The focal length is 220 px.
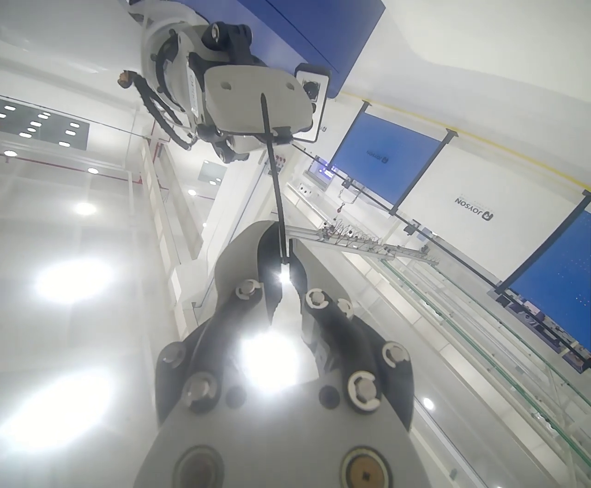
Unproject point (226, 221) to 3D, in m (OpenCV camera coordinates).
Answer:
(-1.424, -0.534, 5.173)

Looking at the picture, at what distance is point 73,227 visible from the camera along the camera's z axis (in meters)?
5.208

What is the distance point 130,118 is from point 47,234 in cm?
376.6

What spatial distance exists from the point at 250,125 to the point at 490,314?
621.2cm

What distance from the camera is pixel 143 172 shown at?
766.8 centimetres

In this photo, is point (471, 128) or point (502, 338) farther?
point (502, 338)

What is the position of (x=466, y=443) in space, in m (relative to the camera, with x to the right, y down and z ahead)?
(3.630, 4.039, 4.009)

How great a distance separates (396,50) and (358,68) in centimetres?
83.0

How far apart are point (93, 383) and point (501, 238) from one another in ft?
21.055

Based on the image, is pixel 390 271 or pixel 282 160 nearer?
pixel 282 160

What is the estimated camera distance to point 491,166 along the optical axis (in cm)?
225.9

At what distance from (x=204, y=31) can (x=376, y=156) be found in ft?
11.666

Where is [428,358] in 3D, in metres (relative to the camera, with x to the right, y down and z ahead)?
(3.146, 2.546, 4.764)

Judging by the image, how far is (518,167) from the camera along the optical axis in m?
2.094

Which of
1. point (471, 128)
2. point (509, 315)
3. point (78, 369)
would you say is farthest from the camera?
point (509, 315)

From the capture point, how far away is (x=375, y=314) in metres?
5.608

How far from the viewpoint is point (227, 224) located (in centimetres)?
511.3

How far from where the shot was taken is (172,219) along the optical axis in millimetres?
7092

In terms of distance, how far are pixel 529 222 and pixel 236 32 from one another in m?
3.054

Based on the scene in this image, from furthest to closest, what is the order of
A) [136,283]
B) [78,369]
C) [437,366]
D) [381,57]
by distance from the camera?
[136,283]
[437,366]
[78,369]
[381,57]

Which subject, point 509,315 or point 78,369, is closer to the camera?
point 78,369

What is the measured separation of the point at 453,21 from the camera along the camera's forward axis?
0.308m

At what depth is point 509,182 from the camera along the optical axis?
2138mm
